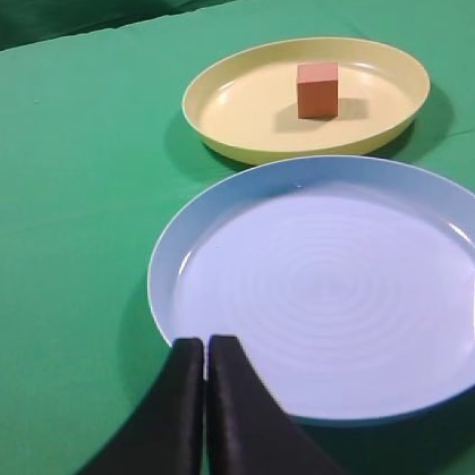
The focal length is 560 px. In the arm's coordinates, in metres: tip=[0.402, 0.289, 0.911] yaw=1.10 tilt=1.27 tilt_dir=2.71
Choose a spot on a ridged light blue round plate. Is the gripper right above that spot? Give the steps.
Ridged light blue round plate: at (341, 285)
Going straight down, the gripper lands: below the picture
Gap right in the picture ≈ 0.063 m
Gap up in the picture ≈ 0.154 m
Picture right, in the arm's axes = (cos(yaw), sin(yaw)) = (cos(1.10), sin(1.10)) = (0.454, 0.891)
Picture up, in the arm's axes = (-sin(yaw), cos(yaw)) = (-0.891, 0.454)
Move = gap right × picture right + gap up × picture up = 0.063 × (0.454, 0.891) + 0.154 × (-0.891, 0.454) = (-0.109, 0.126) m
New position = tip + move = (0.402, 0.289) + (-0.109, 0.126) = (0.293, 0.415) m
Length of the move = √((-0.109)² + 0.126²) = 0.167 m
Lined up (within 0.02 m)? 0.167 ≥ 0.02, so no
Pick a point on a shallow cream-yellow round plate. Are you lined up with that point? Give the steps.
Shallow cream-yellow round plate: at (231, 91)
Going straight down, the gripper lands: below the picture
Gap right in the picture ≈ 0.010 m
Gap up in the picture ≈ 0.409 m
Picture right, in the arm's axes = (cos(yaw), sin(yaw)) = (cos(1.10), sin(1.10)) = (0.454, 0.891)
Picture up, in the arm's axes = (-sin(yaw), cos(yaw)) = (-0.891, 0.454)
Move = gap right × picture right + gap up × picture up = 0.010 × (0.454, 0.891) + 0.409 × (-0.891, 0.454) = (-0.360, 0.195) m
New position = tip + move = (0.402, 0.289) + (-0.360, 0.195) = (0.042, 0.484) m
Length of the move = √((-0.360)² + 0.195²) = 0.409 m
Lined up (within 0.02 m)? 0.409 ≥ 0.02, so no
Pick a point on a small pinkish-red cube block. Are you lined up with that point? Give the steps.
Small pinkish-red cube block: at (319, 88)
Going straight down, the gripper lands: below the picture
Gap right in the picture ≈ 0.080 m
Gap up in the picture ≈ 0.349 m
Picture right, in the arm's axes = (cos(yaw), sin(yaw)) = (cos(1.10), sin(1.10)) = (0.454, 0.891)
Picture up, in the arm's axes = (-sin(yaw), cos(yaw)) = (-0.891, 0.454)
Move = gap right × picture right + gap up × picture up = 0.080 × (0.454, 0.891) + 0.349 × (-0.891, 0.454) = (-0.275, 0.230) m
New position = tip + move = (0.402, 0.289) + (-0.275, 0.230) = (0.127, 0.519) m
Length of the move = √((-0.275)² + 0.230²) = 0.359 m
Lined up (within 0.02 m)? 0.359 ≥ 0.02, so no
